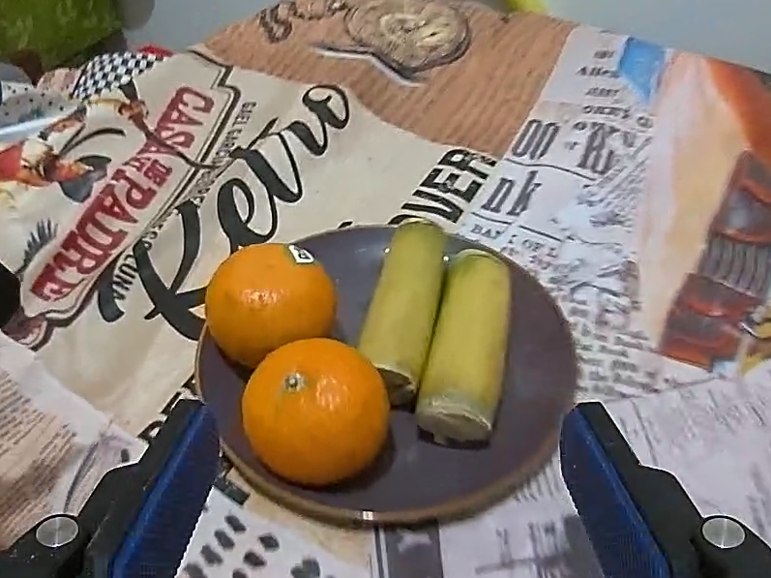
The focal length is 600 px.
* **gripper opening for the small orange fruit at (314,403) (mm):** 61
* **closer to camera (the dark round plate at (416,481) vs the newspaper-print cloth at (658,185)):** dark round plate
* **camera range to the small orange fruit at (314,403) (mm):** 235
